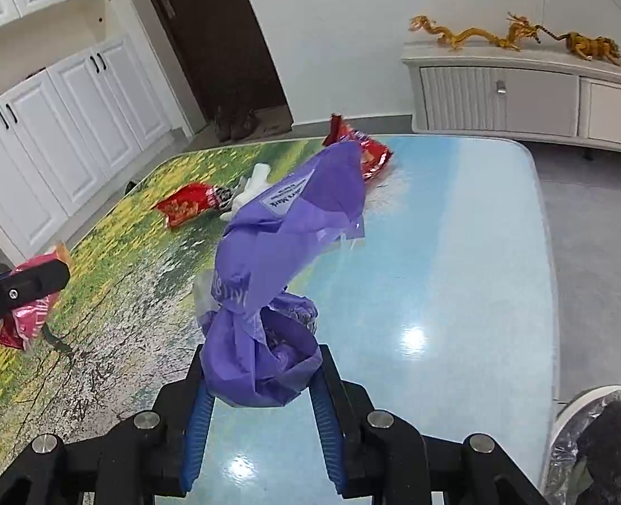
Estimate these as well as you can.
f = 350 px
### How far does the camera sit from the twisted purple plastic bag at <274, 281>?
10.2 cm

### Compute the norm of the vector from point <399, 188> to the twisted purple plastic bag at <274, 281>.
25.3 cm

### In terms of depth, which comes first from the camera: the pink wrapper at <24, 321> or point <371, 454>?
point <371, 454>

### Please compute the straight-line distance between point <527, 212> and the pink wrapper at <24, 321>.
37.1 cm

